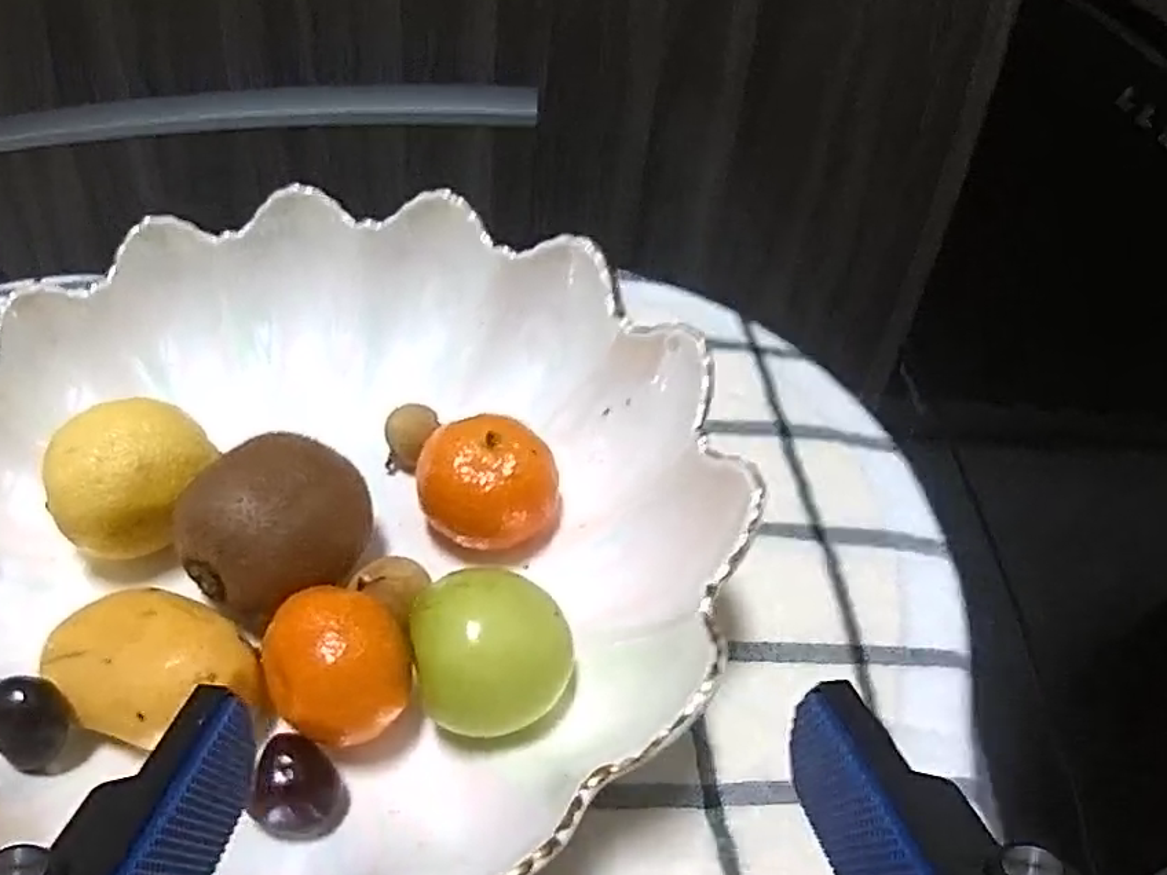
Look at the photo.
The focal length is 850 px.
In a left-right flipped copy of this picture, which side would the green apple be on relative to the dark cherry at (297,793), right or left? left
Suppose a toss meant for the green apple hit the dark cherry at (297,793) instead. Did it go wide to the left or right of the target, as seen by the camera? left
